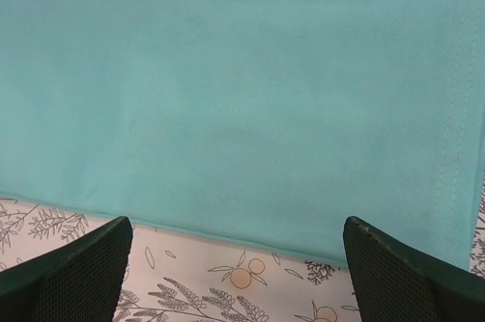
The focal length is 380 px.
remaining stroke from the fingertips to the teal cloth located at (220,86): 3.6 in
